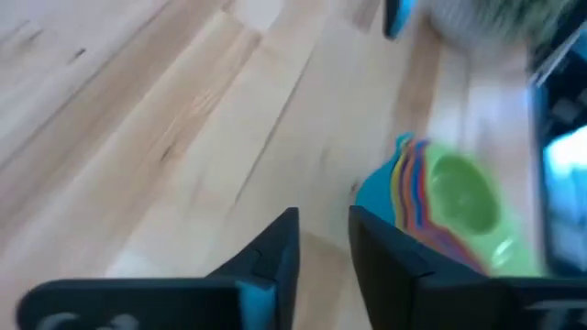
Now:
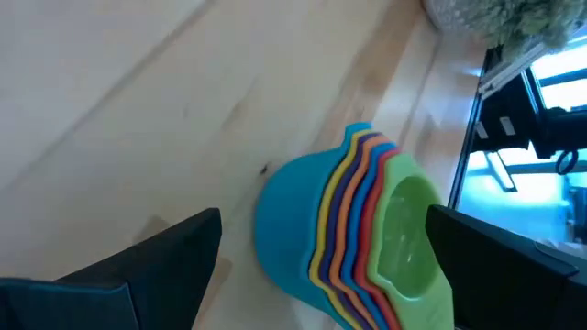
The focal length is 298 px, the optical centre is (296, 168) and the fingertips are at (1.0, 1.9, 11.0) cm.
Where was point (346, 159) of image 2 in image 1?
[400, 159]
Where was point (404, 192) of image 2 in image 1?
[449, 168]
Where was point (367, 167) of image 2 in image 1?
[414, 159]
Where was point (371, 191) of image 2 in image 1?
[421, 174]
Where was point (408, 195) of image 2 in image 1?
[454, 170]
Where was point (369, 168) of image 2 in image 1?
[415, 159]
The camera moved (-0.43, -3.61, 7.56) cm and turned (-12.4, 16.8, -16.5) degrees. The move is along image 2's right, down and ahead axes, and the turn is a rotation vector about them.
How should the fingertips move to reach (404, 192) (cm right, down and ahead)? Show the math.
In image 1: (449, 168)
Lens distortion: small
Without the rotation = (449, 168) rotated by (12.4, -16.8, 16.5) degrees = (355, 134)
Disparity in y = 134 − 192 = -58 px
Pixels from centre = 134 − 168 = -34 px
Depth = (focal length × move down − pixels from centre × move ahead) / disparity = (298 × (-3.61) − (-34) × 7.56) / (-58) = (-1075.78 − (-257.04)) / (-58) = -818.74 / (-58) = 14.1 cm
Right of the camera = (x − centre x) × depth / focal length = (404 − 296) × 14.1 / 298 = 5.1 cm
Down from the camera = (y − centre y) × depth / focal length = (192 − 168) × 14.1 / 298 = 1.1 cm
Offset = (right, down, depth) − fingertips = (5.1, 1.1, 14.1) − (1.0, 1.9, 11.0) = (4.1, -0.8, 3.1) cm
Between the fingers? no
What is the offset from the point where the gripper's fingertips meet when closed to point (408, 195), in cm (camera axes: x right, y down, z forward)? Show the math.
In image 1: (454, 170)
Lens distortion: small
Without the rotation = (454, 170) rotated by (12.4, -16.8, 16.5) degrees = (359, 137)
Disparity in y = 137 − 195 = -58 px
Pixels from centre = 137 − 168 = -31 px
Depth = (focal length × move down − pixels from centre × move ahead) / disparity = (298 × (-3.61) − (-31) × 7.56) / (-58) = (-1075.78 − (-234.36)) / (-58) = -841.42 / (-58) = 14.5 cm
Right of the camera = (x − centre x) × depth / focal length = (408 − 296) × 14.5 / 298 = 5.4 cm
Down from the camera = (y − centre y) × depth / focal length = (195 − 168) × 14.5 / 298 = 1.3 cm
Offset = (right, down, depth) − fingertips = (5.4, 1.3, 14.5) − (1.0, 1.9, 11.0) = (4.4, -0.6, 3.5) cm
Between the fingers? no
